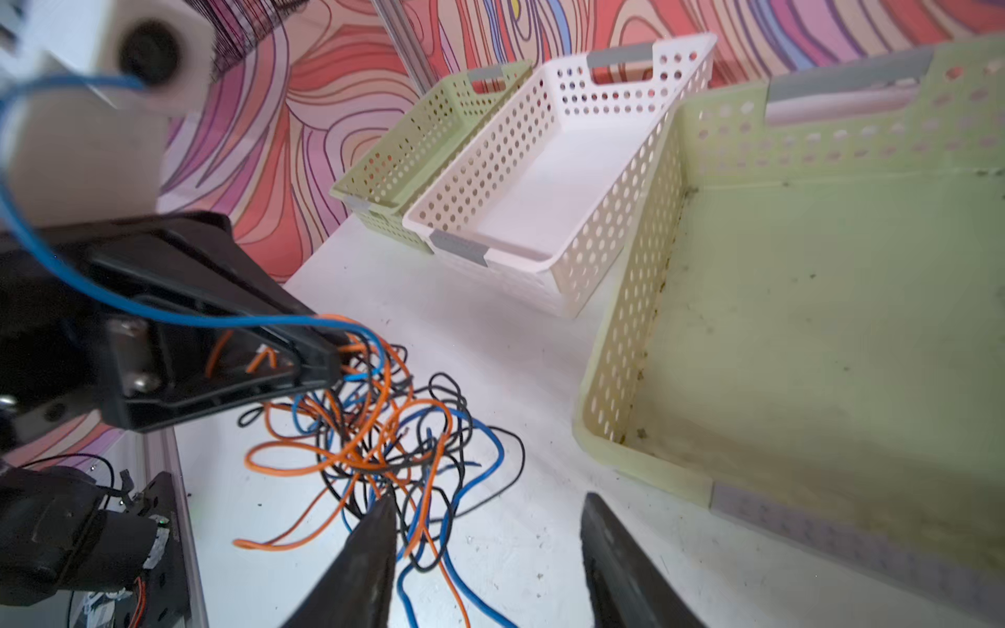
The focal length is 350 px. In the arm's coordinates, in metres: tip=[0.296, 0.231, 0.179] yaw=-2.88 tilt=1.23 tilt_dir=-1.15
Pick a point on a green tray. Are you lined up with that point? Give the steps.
Green tray: pixel (797, 369)
Going straight down, the gripper lands at: (593, 584)
Gap right in the image ≈ 0.151 m
Gap up in the image ≈ 0.095 m
Image right, in the arm's axes = (cos(yaw), sin(yaw)) = (cos(-2.88), sin(-2.88)) = (-0.966, -0.259)
Image up, in the arm's axes = (-sin(yaw), cos(yaw)) = (0.259, -0.966)
Move = gap right × image right + gap up × image up = 0.151 × (-0.966, -0.259) + 0.095 × (0.259, -0.966) = (-0.121, -0.131) m
Target = tip + move = (0.296, 0.231) + (-0.121, -0.131) = (0.175, 0.100) m
Distance to move = √((-0.121)² + (-0.131)²) = 0.178 m
Lined up (within 0.02 m)? 0.178 ≥ 0.02, so no
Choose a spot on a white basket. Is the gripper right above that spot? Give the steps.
White basket: pixel (525, 212)
Going straight down, the gripper lands at: (593, 584)
Gap right in the image ≈ -0.006 m
Gap up in the image ≈ 0.349 m
Image right, in the arm's axes = (cos(yaw), sin(yaw)) = (cos(-2.88), sin(-2.88)) = (-0.966, -0.259)
Image up, in the arm's axes = (-sin(yaw), cos(yaw)) = (0.259, -0.966)
Move = gap right × image right + gap up × image up = -0.006 × (-0.966, -0.259) + 0.349 × (0.259, -0.966) = (0.096, -0.336) m
Target = tip + move = (0.296, 0.231) + (0.096, -0.336) = (0.392, -0.105) m
Distance to move = √(0.096² + (-0.336)²) = 0.349 m
Lined up (within 0.02 m)? 0.349 ≥ 0.02, so no
